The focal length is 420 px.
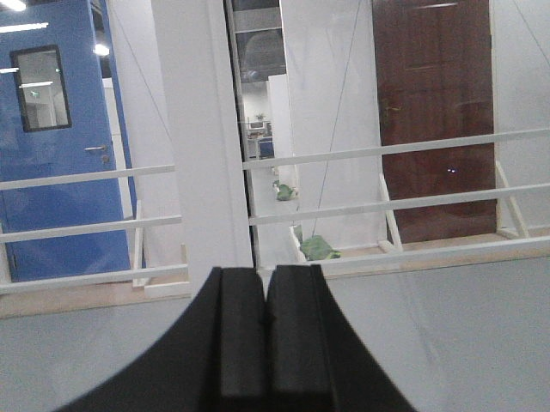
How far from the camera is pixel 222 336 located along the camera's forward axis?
0.282ft

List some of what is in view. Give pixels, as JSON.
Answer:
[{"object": "blue door", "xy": [60, 146]}, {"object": "brown door", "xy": [434, 112]}]

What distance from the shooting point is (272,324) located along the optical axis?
0.088 meters

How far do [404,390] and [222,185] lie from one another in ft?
1.126

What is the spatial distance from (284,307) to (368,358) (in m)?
0.020

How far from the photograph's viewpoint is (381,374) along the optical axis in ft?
0.255

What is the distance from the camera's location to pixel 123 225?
634 millimetres

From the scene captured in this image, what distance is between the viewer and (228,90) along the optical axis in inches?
21.23

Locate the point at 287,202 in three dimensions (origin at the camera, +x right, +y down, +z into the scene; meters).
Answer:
(0.023, 0.019, 0.514)

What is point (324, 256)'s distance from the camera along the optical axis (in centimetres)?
53.8

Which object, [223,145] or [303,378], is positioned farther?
[223,145]

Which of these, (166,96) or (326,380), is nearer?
(326,380)

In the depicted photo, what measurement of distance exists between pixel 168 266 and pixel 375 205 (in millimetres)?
309

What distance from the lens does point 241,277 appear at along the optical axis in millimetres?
105

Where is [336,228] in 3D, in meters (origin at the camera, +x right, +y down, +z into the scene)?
(0.088, 0.055, 0.549)

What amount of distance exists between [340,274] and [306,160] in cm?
15.6

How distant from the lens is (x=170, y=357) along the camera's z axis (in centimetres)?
7.8
